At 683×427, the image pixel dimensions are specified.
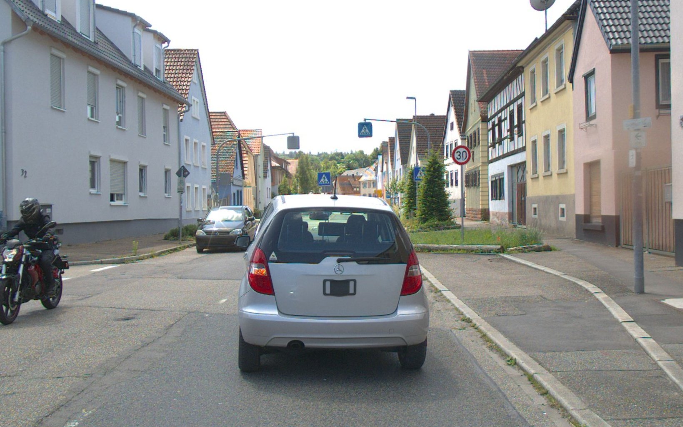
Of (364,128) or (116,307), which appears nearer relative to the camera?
(116,307)

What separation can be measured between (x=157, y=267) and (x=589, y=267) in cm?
999

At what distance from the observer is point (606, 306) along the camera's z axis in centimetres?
939

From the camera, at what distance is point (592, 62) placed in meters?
20.0

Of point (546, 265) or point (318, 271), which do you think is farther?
point (546, 265)

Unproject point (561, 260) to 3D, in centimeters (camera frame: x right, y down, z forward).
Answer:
(504, 102, 1536)

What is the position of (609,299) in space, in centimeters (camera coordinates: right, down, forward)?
(387, 118, 971)

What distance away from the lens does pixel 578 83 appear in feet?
71.2

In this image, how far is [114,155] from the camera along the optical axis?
26766 millimetres

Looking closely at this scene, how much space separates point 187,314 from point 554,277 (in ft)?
23.4

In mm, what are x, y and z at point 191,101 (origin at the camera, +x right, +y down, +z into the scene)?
(-8664, -6180, 38976)

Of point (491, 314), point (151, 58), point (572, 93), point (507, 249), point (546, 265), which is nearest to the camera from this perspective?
point (491, 314)

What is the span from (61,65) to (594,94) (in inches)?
683

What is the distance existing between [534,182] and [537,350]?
75.2ft

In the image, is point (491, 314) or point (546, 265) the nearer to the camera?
point (491, 314)

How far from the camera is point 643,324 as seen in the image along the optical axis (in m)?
7.92

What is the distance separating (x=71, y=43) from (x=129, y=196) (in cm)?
779

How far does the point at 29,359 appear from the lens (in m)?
6.62

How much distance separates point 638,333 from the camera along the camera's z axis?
7435 millimetres

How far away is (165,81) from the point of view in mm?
33792

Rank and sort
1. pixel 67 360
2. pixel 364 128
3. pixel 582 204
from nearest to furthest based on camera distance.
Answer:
pixel 67 360, pixel 582 204, pixel 364 128

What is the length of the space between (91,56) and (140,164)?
6.47 m

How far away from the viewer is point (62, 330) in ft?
26.6
